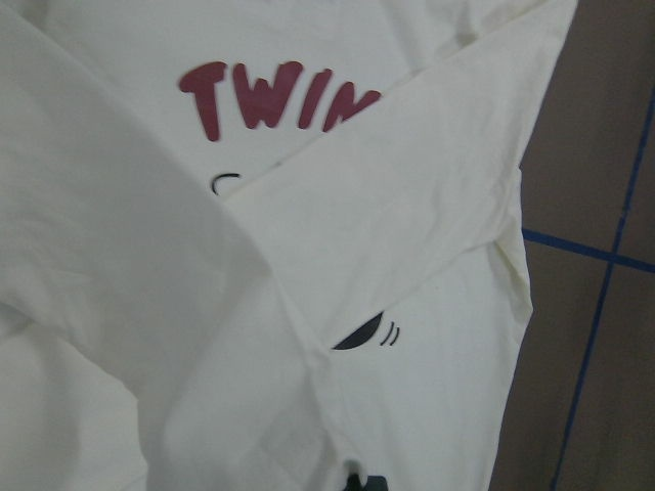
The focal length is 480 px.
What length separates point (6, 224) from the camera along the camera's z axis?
0.226 m

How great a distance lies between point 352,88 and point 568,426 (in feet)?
1.413

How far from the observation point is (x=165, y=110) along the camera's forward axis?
29.1 centimetres

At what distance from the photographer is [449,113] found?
0.380m

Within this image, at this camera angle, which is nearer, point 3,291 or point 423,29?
point 3,291

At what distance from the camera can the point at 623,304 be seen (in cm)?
53.4

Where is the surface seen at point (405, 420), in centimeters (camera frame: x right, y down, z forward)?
(6.6, 14.6, 40.1)

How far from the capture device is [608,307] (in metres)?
0.522

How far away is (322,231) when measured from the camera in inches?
13.66

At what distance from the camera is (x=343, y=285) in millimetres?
359

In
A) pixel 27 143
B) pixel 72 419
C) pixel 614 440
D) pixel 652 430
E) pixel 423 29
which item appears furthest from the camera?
pixel 652 430

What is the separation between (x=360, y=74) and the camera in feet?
1.134

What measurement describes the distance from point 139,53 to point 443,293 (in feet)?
0.946

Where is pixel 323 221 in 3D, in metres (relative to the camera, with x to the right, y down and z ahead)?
(-0.003, -0.020, 0.347)

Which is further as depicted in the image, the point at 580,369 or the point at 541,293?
the point at 580,369

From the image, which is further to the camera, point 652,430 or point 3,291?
point 652,430

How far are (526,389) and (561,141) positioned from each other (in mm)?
246

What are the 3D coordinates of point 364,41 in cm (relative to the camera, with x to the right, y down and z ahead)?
(2.7, -15.0, 34.4)

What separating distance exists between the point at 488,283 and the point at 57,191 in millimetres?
343

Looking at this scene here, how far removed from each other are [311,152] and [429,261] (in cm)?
13.5

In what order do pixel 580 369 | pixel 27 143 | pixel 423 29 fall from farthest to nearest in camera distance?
pixel 580 369 > pixel 423 29 > pixel 27 143

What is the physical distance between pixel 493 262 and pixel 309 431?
291 millimetres

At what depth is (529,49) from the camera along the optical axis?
412 mm
